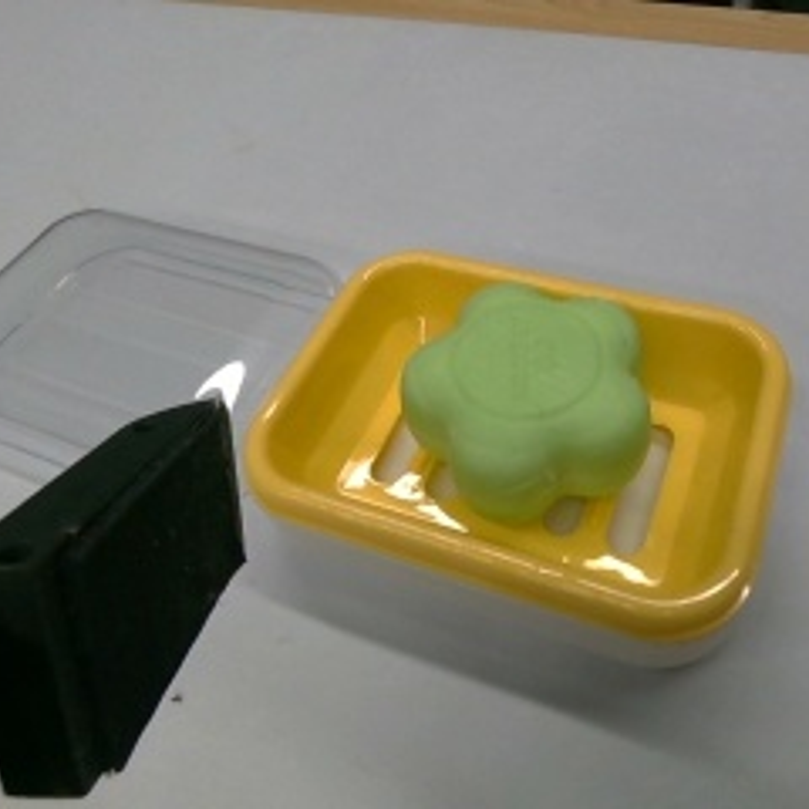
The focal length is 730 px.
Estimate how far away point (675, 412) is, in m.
0.21
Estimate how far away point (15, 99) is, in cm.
37.8
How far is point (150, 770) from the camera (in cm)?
17.8
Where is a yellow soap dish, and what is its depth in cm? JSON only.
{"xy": [736, 490], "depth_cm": 17.1}
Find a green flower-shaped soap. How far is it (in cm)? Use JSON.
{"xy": [527, 399], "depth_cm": 17.5}
